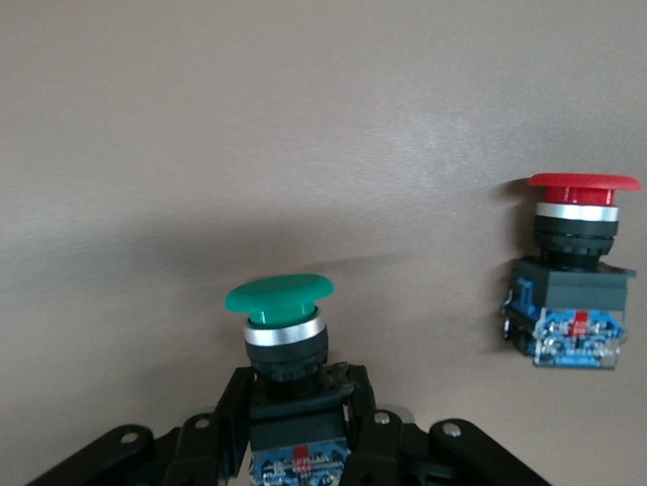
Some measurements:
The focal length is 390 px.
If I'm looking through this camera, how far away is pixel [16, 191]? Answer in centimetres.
16.9 centimetres

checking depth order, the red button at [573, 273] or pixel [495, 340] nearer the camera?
The red button at [573, 273]

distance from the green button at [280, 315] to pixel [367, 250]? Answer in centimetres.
5.9 centimetres

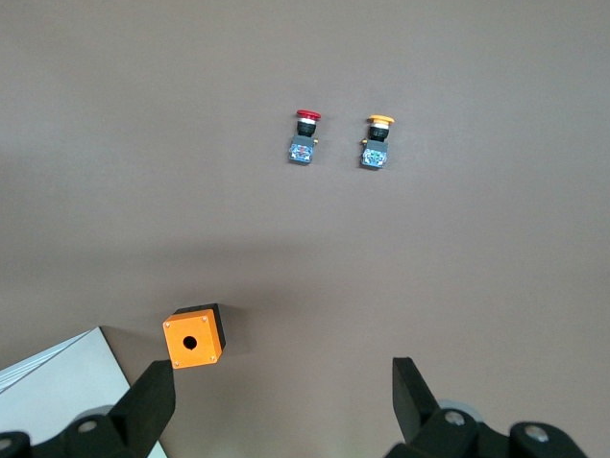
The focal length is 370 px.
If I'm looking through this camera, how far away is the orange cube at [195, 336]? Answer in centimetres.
57.0 centimetres

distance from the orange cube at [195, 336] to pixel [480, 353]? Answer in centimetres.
47.5 centimetres

